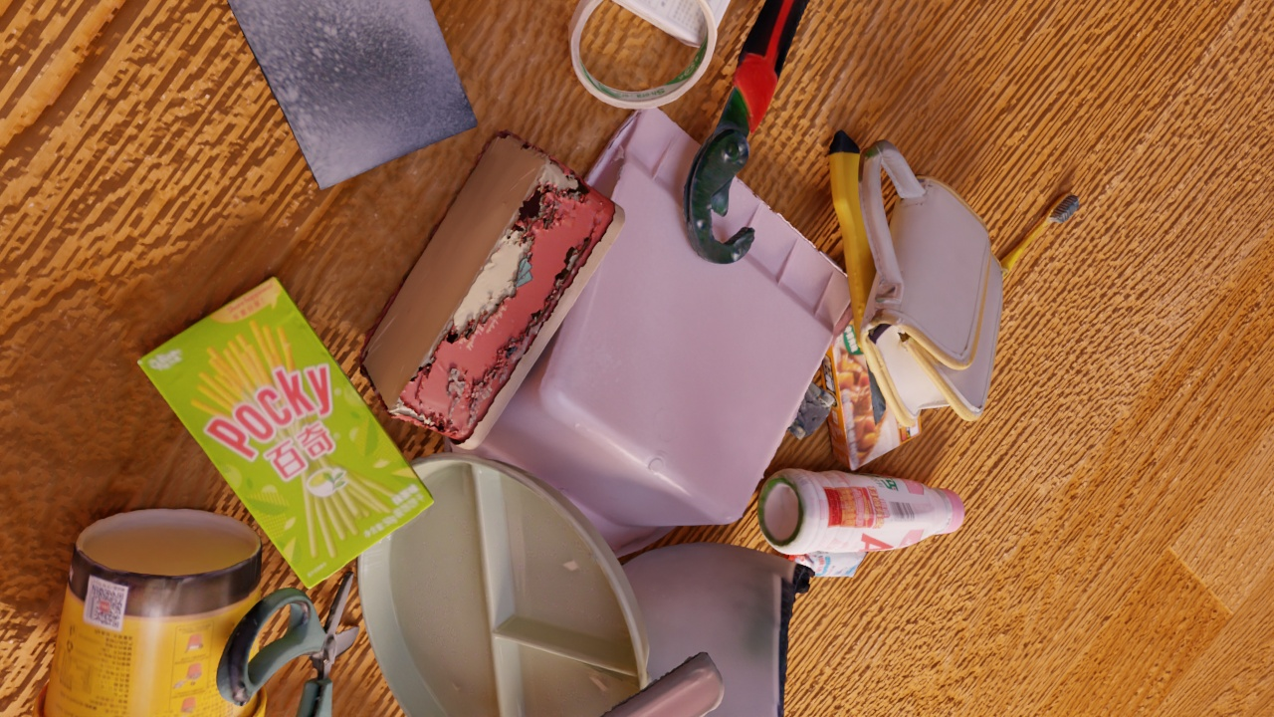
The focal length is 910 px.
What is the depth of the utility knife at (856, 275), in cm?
64.3
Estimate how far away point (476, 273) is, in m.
0.48
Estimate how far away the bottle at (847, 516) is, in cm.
76.8
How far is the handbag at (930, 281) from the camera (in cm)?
63.9
